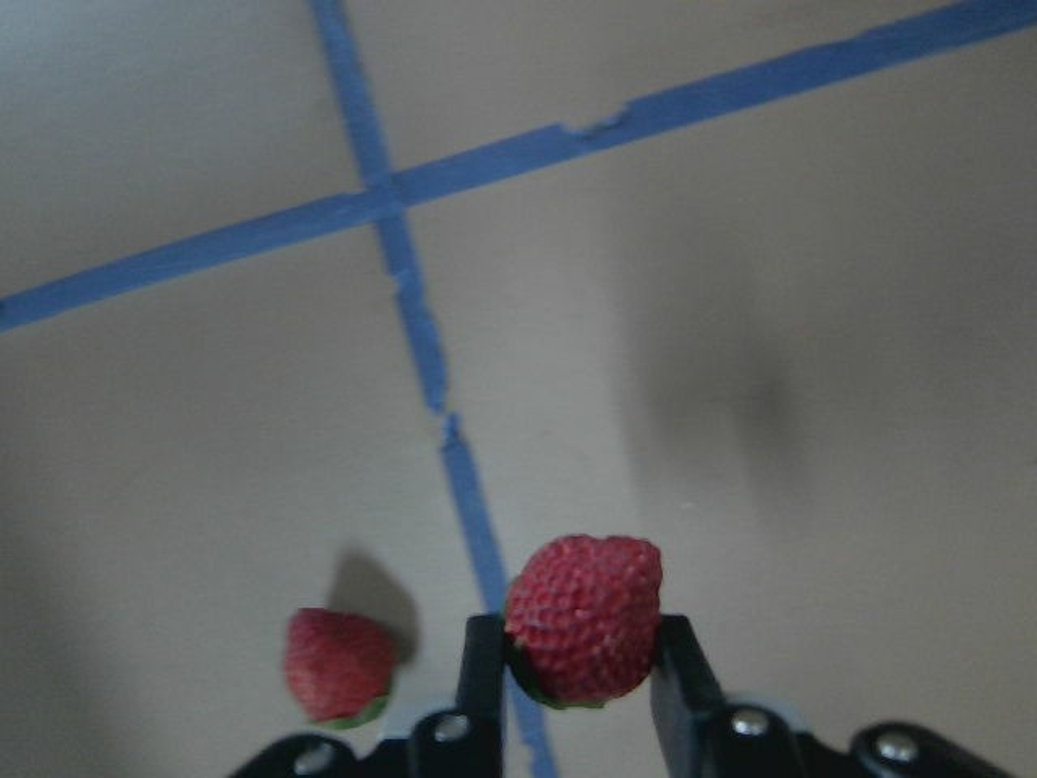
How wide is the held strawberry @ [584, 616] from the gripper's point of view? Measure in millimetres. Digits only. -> 29
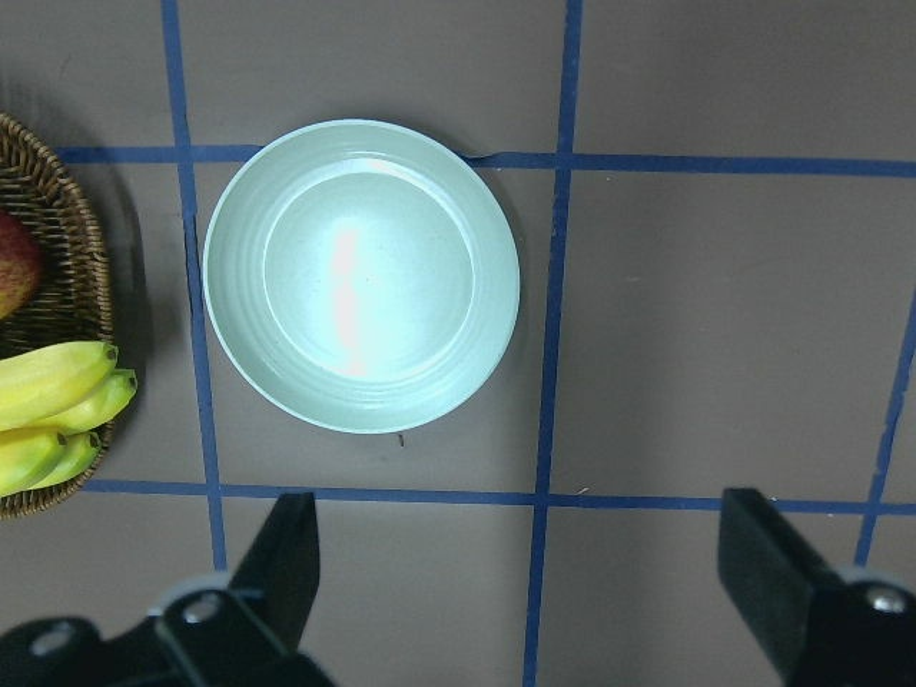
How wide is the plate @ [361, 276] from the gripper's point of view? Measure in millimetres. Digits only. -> 197
